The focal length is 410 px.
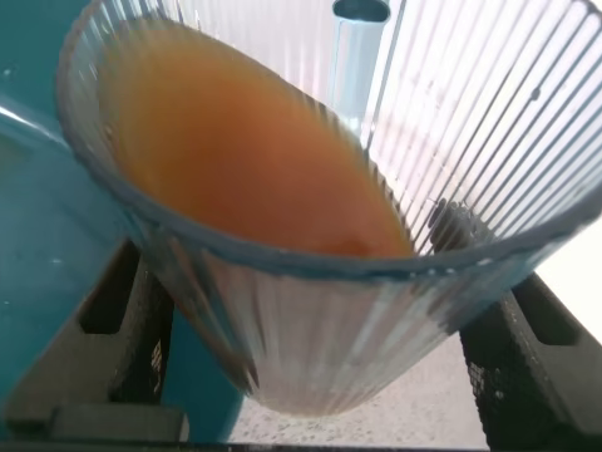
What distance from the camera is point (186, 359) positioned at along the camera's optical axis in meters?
0.196

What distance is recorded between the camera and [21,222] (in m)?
0.207

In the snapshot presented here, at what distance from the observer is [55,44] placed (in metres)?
0.198

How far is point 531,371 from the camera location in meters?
0.076

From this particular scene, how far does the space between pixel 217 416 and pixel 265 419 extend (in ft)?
0.403

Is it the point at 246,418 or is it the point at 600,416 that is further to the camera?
the point at 246,418

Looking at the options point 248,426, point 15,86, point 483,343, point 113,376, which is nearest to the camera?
point 113,376

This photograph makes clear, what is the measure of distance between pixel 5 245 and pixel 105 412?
0.605 ft

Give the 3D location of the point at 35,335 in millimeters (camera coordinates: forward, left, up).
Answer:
(195, 134, -55)

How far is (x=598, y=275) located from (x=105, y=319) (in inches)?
22.83

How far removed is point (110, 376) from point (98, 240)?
7.32 inches

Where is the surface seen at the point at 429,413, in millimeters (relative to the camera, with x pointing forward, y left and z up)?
(422, -131, -192)

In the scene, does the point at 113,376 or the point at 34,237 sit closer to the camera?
the point at 113,376

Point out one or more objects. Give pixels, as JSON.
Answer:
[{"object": "ribbed cup", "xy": [380, 251]}]

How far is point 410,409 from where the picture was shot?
1.318 ft

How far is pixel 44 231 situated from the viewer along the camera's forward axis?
0.213 m

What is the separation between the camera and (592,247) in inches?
18.83

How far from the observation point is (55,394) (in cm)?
6.4
